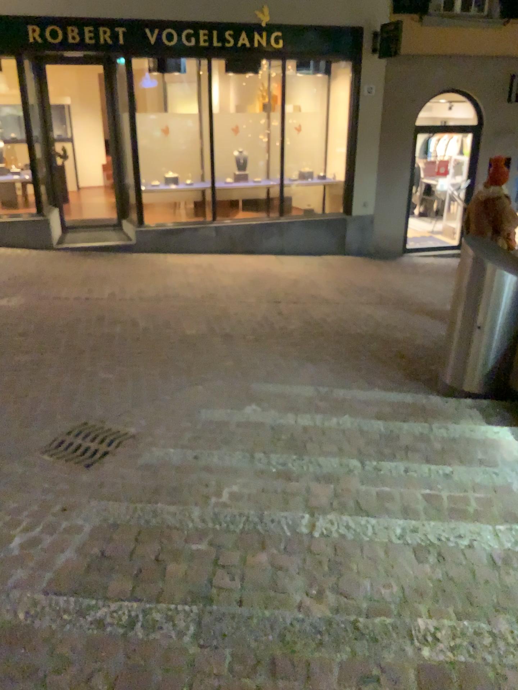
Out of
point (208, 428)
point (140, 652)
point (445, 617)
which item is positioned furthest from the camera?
point (208, 428)

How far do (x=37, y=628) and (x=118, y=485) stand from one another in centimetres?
96

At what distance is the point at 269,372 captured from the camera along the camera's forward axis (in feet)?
15.0

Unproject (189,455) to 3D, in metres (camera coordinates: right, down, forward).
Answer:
(-0.37, 0.63, 3.11)

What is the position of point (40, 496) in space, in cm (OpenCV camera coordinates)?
(-99, 73, 265)

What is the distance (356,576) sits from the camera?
6.78 feet

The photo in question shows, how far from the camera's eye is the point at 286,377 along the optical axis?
4.48 meters

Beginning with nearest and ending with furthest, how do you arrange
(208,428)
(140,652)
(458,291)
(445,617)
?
(140,652)
(445,617)
(208,428)
(458,291)

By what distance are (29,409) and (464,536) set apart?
259 cm

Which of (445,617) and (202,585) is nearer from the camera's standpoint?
(445,617)

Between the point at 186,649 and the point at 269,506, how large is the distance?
90 cm

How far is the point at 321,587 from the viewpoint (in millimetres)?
2014

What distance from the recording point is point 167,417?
142 inches

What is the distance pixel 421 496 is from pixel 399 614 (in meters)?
0.86

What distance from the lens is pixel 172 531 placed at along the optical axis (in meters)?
2.38

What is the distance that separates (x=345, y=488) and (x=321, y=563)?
0.63m

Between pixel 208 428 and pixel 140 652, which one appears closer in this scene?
pixel 140 652

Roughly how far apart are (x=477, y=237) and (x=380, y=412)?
137 centimetres

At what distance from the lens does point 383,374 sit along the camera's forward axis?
15.3 ft

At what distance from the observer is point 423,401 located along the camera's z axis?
409cm

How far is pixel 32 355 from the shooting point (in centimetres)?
445

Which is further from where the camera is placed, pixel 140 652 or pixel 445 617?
pixel 445 617

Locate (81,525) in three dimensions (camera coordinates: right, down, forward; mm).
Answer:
(-738, 785, 2416)
